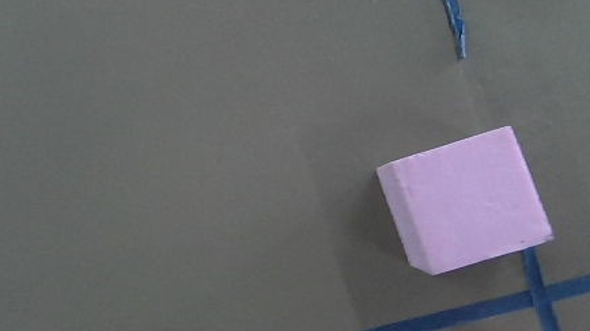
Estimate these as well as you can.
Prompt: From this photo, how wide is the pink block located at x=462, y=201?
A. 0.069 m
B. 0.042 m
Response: A

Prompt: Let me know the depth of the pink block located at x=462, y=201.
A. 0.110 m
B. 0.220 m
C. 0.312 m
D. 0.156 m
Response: C

